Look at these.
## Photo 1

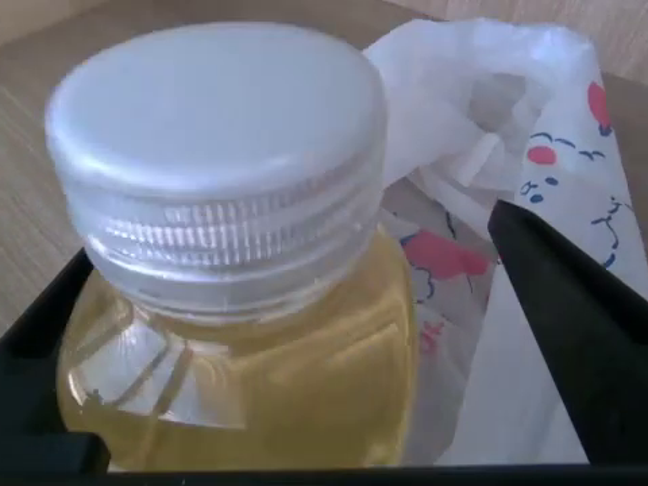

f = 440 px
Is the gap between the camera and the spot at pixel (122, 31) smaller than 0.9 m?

yes

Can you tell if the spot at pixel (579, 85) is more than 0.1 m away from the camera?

yes

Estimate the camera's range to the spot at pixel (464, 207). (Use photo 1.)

0.235 m from the camera.

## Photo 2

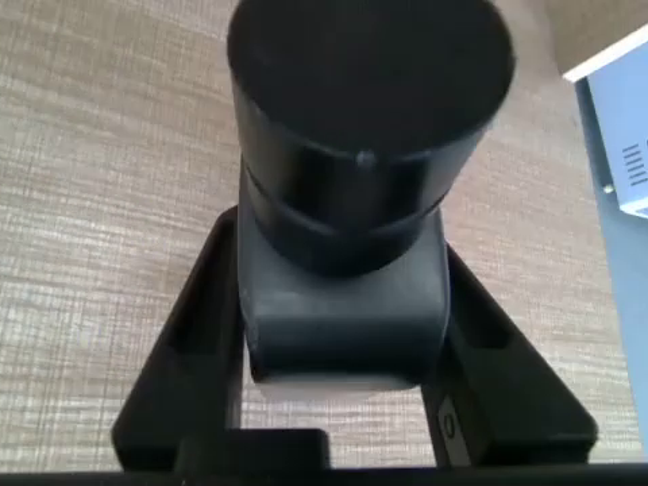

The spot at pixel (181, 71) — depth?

Roughly 0.172 m.

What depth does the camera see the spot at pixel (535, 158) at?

0.289 m from the camera.

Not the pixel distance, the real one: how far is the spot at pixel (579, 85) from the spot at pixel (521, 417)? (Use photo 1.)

Around 0.155 m, point to point.

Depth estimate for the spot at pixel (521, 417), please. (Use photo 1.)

Its depth is about 0.134 m.

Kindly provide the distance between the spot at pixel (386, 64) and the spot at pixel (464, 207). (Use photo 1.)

It comes to 0.083 m.

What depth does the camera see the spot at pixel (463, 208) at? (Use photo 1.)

0.235 m from the camera.

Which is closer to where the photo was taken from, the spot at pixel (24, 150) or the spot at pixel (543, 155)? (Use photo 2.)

That would be the spot at pixel (24, 150).

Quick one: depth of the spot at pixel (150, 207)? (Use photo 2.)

Looks like 0.152 m.

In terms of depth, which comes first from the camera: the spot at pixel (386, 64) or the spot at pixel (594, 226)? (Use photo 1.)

Looks like the spot at pixel (594, 226).

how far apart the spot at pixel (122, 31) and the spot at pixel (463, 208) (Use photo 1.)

~0.414 m

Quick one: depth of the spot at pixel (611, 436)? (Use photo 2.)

The camera is 0.258 m from the spot at pixel (611, 436).

